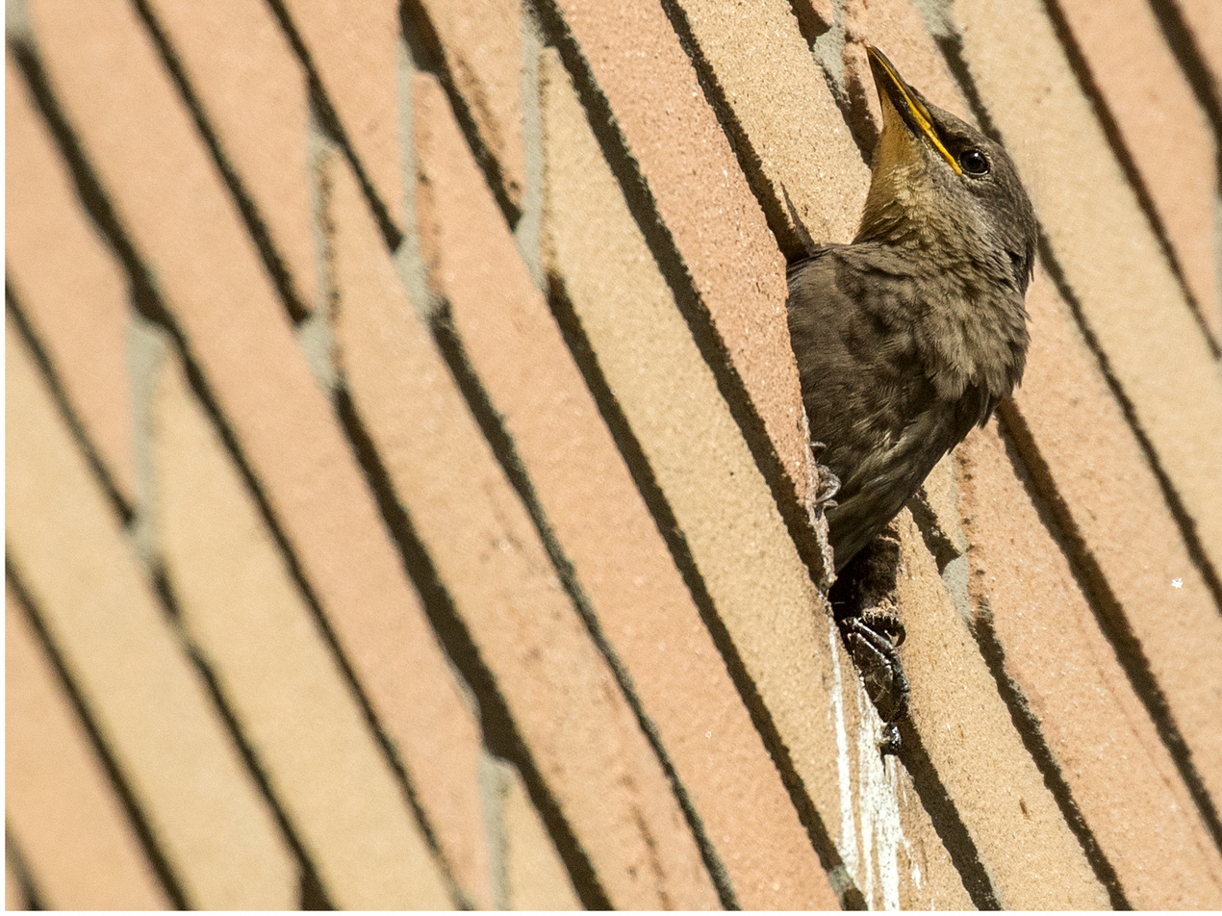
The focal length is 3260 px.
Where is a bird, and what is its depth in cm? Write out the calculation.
Position in the image: (906, 346)
Opposite edges: (887, 745), (943, 110)
Size in pixels = √((943 - 887)² + (745 - 110)²) = 637 px
Actual size ≈ 13.5 cm
Distance = focal length × actual size / size in pixels = 3260 × 13.5 / 637 = 69.1 cm
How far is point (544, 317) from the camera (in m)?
0.533
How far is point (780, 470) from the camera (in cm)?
59.7
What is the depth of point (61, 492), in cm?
45.4
